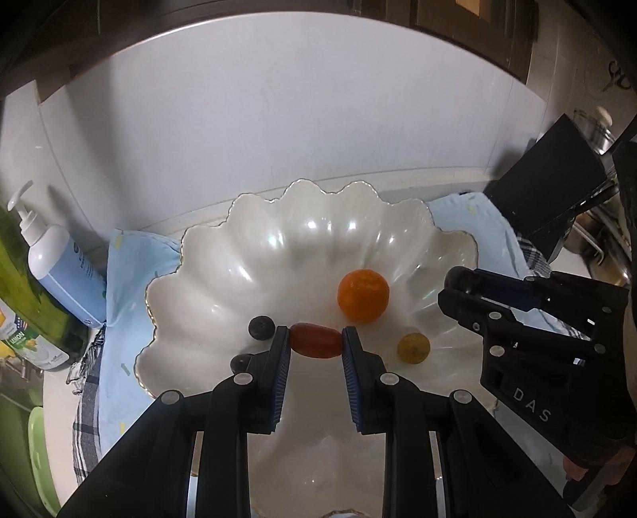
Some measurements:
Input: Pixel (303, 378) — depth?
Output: Approximately 7.1 in
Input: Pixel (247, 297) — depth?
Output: Approximately 8.8 in
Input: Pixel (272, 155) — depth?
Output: Approximately 8.7 in
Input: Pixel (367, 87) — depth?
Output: Approximately 7.4 in
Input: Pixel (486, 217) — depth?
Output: Approximately 11.4 in
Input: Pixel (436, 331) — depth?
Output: Approximately 7.7 in
